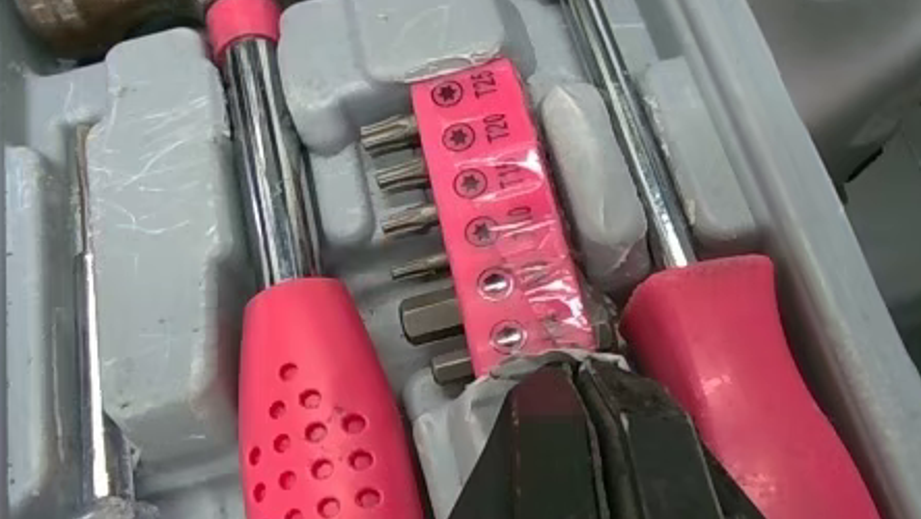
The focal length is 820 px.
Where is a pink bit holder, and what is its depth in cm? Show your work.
Pixel: (482, 202)
Endpoints: (440, 228), (557, 200)
Apparent size = √((557 - 440)² + (228 - 200)²) = 120 px
Real size ≈ 1.5 cm
Distance = focal length × real size / apparent size = 820 × 1.5 / 120 = 10.2 cm
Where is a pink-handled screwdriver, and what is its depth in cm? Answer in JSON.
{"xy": [751, 432], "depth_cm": 8.3}
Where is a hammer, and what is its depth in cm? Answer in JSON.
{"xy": [256, 82], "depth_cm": 11.5}
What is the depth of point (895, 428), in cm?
8.5
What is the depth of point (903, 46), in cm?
20.1
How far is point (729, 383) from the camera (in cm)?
8.6
